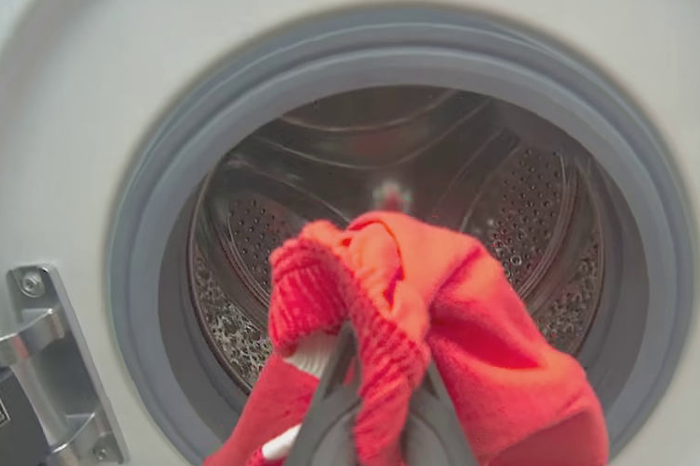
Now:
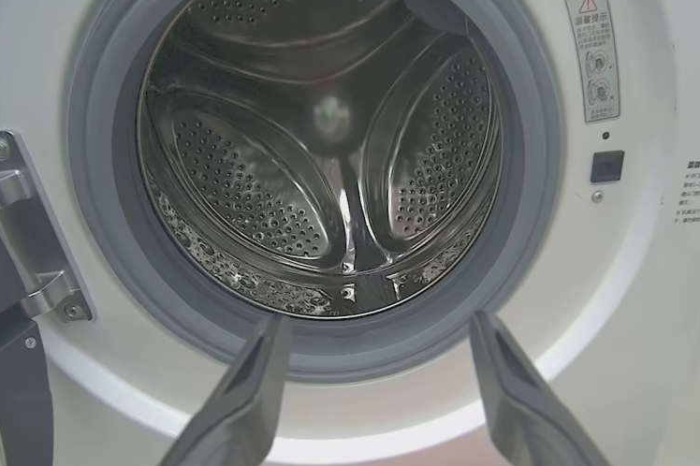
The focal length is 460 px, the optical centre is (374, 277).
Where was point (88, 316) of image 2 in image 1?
[119, 459]
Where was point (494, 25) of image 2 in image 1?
[621, 161]
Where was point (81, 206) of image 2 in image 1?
[120, 342]
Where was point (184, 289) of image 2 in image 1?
[229, 432]
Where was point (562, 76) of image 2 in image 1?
out of view
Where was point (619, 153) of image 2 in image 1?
out of view
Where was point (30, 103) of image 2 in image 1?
[69, 235]
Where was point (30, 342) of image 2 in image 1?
out of view
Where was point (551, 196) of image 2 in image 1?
[675, 354]
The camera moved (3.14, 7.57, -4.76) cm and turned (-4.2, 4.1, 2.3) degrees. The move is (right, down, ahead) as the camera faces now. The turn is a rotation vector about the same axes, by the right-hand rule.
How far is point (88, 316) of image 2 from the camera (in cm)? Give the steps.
Same point in image 1: (119, 459)
Lens distortion: small
With the camera's turn undone = (119, 459) rotated by (4.2, -4.1, -2.3) degrees = (89, 439)
Disparity in y = 439 - 316 = 123 px
Pixels from centre = 439 - 277 = 162 px
Depth = (focal length × move down - pixels from centre × move ahead) / disparity = (460 × 7.57 - 162 × (-4.76)) / 123 = (3482.2 - (-771.12)) / 123 = 4253.32 / 123 = 34.6 cm
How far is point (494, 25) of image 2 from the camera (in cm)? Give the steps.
Same point in image 1: (621, 161)
Lens distortion: small
With the camera's turn undone = (621, 161) rotated by (4.2, -4.1, -2.3) degrees = (580, 120)
Disparity in y = 120 - 25 = 95 px
Pixels from centre = 120 - 277 = -157 px
Depth = (focal length × move down - pixels from centre × move ahead) / disparity = (460 × 7.57 - (-157) × (-4.76)) / 95 = (3482.2 - 747.32) / 95 = 2734.88 / 95 = 28.8 cm
